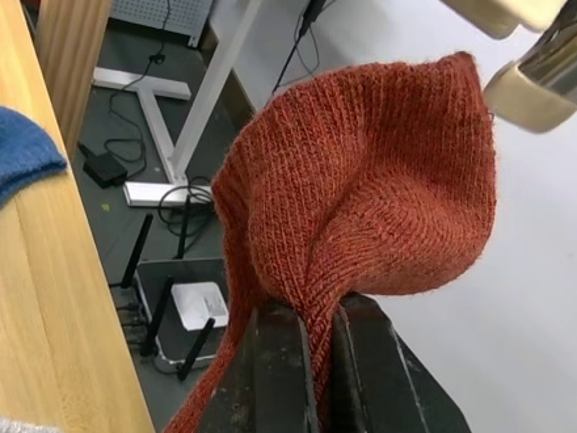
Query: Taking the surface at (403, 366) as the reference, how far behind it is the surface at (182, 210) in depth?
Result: 111.2 cm
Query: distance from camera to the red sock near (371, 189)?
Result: 10.2 cm
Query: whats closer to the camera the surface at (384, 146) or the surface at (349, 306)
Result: the surface at (349, 306)
